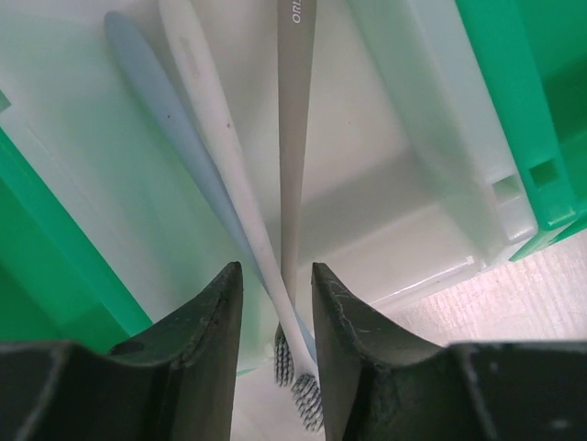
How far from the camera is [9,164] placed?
111mm

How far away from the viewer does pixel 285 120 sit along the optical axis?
0.506 ft

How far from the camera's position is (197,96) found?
153 mm

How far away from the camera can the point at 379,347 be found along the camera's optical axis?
71mm

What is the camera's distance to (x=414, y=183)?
18.9 centimetres

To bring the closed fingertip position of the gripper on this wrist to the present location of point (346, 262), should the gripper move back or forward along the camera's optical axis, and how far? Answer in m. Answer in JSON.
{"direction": "forward", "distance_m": 0.056}

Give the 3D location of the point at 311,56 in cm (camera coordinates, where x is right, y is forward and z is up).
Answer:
(0.7, 15.5, 6.4)

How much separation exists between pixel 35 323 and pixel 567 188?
25.3cm

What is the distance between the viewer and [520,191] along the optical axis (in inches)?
4.32

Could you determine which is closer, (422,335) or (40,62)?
(40,62)

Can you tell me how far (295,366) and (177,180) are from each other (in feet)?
0.330

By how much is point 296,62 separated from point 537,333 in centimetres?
19.5

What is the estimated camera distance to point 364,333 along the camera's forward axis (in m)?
0.081

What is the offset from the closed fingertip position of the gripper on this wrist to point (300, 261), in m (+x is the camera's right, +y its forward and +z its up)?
(0.010, 0.055, -0.003)

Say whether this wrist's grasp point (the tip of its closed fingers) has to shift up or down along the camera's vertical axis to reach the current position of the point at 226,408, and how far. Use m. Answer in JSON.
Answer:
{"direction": "down", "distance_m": 0.028}

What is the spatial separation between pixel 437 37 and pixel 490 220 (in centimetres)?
5.4

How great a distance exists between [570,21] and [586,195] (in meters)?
0.074

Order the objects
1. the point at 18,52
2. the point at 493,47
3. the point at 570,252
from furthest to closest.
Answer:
the point at 570,252 → the point at 18,52 → the point at 493,47

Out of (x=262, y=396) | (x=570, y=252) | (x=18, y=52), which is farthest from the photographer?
(x=262, y=396)

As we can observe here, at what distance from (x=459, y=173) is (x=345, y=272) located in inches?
3.75

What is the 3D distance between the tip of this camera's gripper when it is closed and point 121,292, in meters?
0.055

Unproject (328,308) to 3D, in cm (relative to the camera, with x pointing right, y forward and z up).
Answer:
(0.9, 9.8, -2.2)

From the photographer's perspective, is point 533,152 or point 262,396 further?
point 262,396

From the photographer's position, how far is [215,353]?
0.081 m

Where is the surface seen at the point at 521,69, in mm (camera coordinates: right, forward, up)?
(56, 99, 37)

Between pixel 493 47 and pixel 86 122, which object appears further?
pixel 86 122

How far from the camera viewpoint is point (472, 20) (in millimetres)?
95
